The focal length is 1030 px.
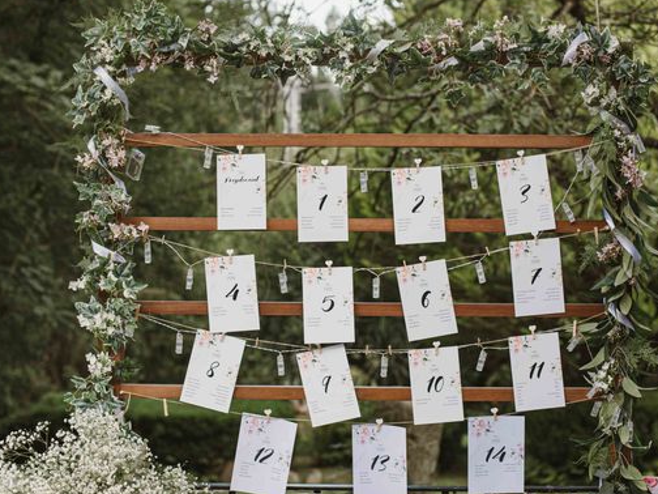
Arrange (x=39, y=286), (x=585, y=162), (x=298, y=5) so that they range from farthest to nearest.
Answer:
(x=39, y=286)
(x=298, y=5)
(x=585, y=162)

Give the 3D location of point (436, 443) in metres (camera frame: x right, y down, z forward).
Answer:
(0.70, 1.27, 6.63)

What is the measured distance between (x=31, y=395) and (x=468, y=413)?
516 centimetres

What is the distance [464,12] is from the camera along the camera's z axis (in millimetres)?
6897

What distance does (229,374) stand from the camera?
3553mm

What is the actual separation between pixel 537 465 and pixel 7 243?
537cm

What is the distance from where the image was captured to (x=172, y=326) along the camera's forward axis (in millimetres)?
3954

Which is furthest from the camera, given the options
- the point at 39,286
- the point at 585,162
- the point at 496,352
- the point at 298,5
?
the point at 496,352

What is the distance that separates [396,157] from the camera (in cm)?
601

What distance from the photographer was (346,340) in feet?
11.5

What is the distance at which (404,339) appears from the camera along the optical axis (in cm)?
946

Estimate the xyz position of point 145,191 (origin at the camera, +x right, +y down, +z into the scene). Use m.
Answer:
(-1.44, -0.43, 8.14)

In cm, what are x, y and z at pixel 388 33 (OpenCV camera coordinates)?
(30, -107, 517)

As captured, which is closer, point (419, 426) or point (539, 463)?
point (419, 426)

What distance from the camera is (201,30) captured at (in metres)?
3.61

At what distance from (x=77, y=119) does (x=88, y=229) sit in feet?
1.24

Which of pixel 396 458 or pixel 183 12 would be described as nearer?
pixel 396 458

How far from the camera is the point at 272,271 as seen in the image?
5939 mm

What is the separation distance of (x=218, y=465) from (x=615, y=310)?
783cm

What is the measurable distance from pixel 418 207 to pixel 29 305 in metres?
4.92

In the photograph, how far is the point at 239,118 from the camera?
7.92 meters

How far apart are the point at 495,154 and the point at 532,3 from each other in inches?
36.2

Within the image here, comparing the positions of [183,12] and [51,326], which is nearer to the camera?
[183,12]
